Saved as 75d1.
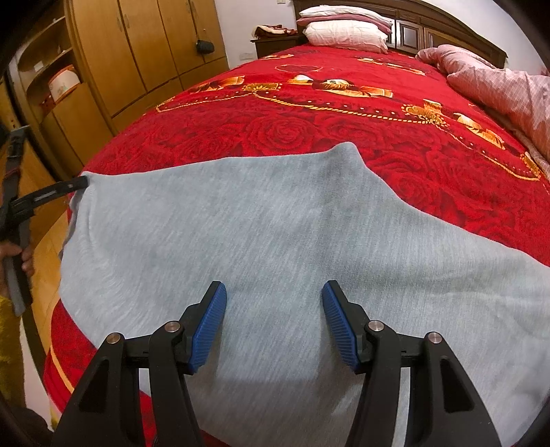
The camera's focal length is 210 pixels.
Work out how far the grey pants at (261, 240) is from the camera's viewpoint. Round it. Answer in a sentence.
The estimated depth of the grey pants at (261, 240) from the camera is 13 centimeters.
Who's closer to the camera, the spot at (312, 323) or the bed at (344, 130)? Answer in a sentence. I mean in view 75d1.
Between the spot at (312, 323) and the bed at (344, 130), the lens is nearest to the spot at (312, 323).
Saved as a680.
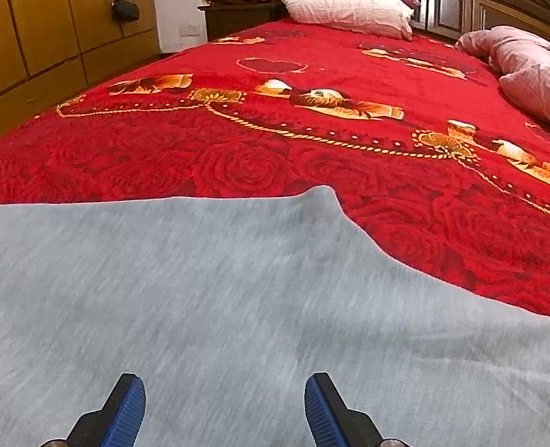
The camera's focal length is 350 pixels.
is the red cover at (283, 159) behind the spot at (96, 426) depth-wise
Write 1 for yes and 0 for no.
1
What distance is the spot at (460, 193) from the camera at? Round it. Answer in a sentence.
By my estimate, the spot at (460, 193) is 28 centimeters from the camera.
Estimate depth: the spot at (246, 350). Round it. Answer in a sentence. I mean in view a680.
In camera coordinates, the spot at (246, 350) has a depth of 16 centimeters.
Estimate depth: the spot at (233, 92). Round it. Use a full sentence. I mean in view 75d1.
The camera's distance to the spot at (233, 92) comes out to 33 centimeters.
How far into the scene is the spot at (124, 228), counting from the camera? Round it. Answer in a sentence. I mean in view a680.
By my estimate, the spot at (124, 228) is 22 centimeters from the camera.
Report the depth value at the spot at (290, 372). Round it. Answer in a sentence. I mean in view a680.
The z-distance from the camera to the spot at (290, 372) is 15 centimeters.
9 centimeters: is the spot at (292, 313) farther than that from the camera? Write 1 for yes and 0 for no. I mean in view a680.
1
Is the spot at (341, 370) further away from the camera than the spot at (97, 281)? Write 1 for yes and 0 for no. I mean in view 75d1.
0
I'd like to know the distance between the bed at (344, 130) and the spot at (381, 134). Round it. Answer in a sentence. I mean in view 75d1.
The real-world distance between the bed at (344, 130) and the spot at (381, 134) is approximately 4 centimeters.
